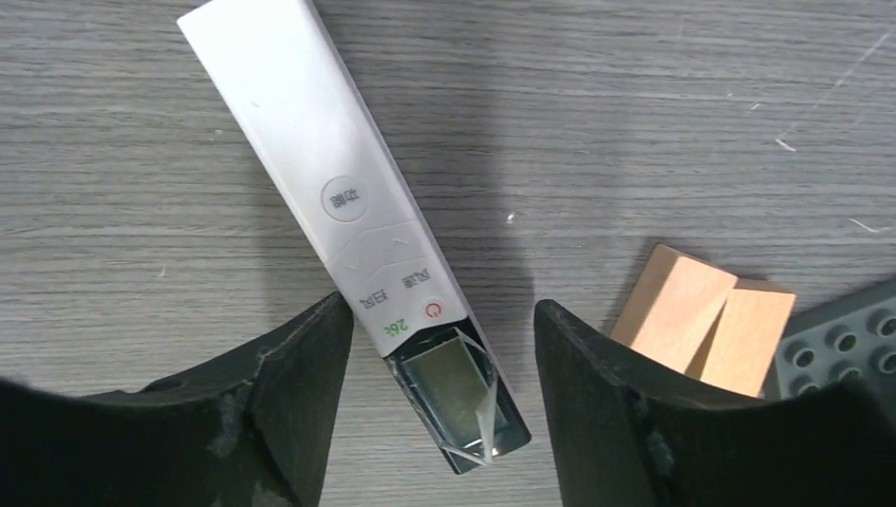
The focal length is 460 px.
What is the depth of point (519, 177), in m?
0.148
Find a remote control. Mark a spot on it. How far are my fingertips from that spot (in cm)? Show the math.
Where the fingertips would meet: pixel (441, 306), depth ≈ 14.9 cm
Remote control: pixel (259, 41), depth ≈ 10.7 cm
Forward = object depth - fingertip depth = 10.7 - 14.9 = -4.2 cm
Right of the fingertips ≈ -4.2 cm
Down from the fingertips ≈ -6.7 cm
Total distance = sqrt(forward^2 + right^2 + down^2) = sqrt((-4.2)^2 + (-4.2)^2 + (-6.7)^2) = 9.0 cm
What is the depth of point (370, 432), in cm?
17.1
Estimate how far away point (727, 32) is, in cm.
14.0
